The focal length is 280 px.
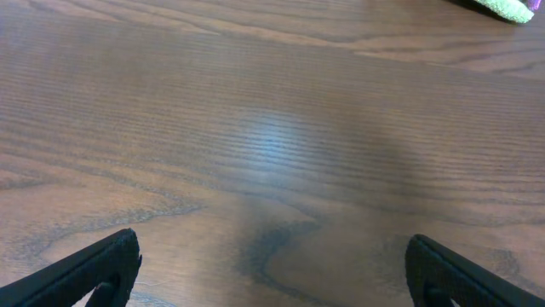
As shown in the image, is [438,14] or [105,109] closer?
[105,109]

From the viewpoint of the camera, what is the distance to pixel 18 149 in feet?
0.674

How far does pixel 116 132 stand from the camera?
0.714 ft

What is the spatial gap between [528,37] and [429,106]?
0.184 metres

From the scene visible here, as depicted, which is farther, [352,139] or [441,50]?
[441,50]

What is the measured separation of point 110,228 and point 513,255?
27.4 centimetres

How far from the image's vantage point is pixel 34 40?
0.864 ft

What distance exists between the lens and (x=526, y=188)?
0.215m

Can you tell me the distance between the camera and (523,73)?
282 mm

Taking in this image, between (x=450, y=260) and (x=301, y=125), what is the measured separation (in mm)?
167

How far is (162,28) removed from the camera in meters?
0.282

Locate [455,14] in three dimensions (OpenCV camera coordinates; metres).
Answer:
(0.221, -0.164, 0.327)

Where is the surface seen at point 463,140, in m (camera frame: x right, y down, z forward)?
(0.166, -0.010, 0.235)

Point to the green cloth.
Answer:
(509, 7)

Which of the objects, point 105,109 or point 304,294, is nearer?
point 304,294

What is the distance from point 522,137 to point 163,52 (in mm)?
336

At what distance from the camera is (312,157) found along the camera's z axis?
21.7cm

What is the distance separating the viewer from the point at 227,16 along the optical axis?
298 mm
